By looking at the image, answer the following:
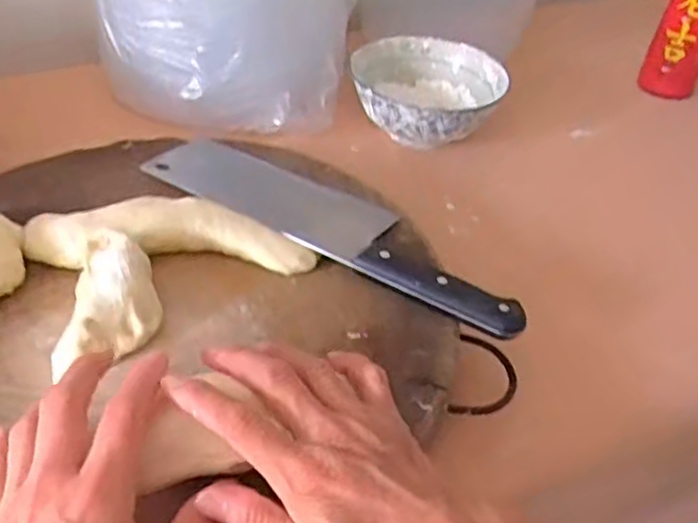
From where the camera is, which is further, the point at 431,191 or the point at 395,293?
the point at 431,191

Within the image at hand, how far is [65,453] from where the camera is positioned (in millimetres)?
295

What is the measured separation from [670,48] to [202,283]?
1.983 feet

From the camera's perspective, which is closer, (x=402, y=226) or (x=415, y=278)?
(x=415, y=278)

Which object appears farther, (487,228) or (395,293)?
(487,228)

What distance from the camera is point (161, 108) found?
2.120ft

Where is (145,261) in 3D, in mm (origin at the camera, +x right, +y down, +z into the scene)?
(-124, 0, 423)

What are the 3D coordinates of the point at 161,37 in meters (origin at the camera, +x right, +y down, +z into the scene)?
(-0.164, -0.196, 0.606)

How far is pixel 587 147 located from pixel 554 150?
0.228 ft

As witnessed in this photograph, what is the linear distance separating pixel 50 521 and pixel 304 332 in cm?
18.8

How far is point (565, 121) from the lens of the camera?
1.092 metres

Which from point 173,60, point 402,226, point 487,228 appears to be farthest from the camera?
point 487,228

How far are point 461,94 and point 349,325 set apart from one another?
36.1 cm

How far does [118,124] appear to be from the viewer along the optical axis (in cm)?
65.6

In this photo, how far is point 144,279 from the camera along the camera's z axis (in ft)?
1.352

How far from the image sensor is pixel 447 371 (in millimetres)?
415

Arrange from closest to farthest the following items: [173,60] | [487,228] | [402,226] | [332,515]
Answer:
1. [332,515]
2. [402,226]
3. [173,60]
4. [487,228]

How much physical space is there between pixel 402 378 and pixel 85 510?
0.626 ft

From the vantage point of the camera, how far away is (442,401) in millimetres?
399

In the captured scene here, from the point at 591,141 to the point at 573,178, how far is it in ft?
0.191

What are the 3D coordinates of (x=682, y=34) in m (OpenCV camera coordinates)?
(0.358, -0.243, 0.756)

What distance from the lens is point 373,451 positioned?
0.319m

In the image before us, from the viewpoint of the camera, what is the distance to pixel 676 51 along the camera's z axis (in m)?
0.767
